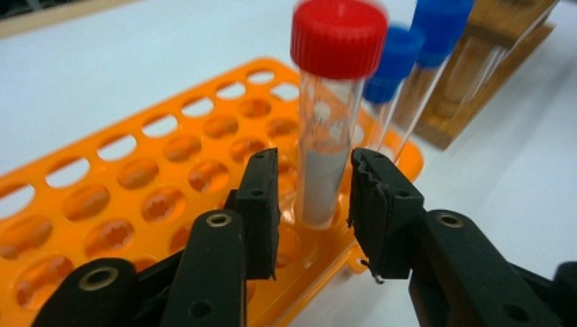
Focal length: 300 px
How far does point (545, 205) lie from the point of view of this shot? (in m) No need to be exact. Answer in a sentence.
It's 0.18 metres away.

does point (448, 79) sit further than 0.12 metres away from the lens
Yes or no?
Yes

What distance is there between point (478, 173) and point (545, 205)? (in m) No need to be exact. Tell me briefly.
roughly 0.04 metres

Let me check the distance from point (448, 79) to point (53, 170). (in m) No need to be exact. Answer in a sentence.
I'd say 0.23 metres.

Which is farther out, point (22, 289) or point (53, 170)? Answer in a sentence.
It's point (53, 170).

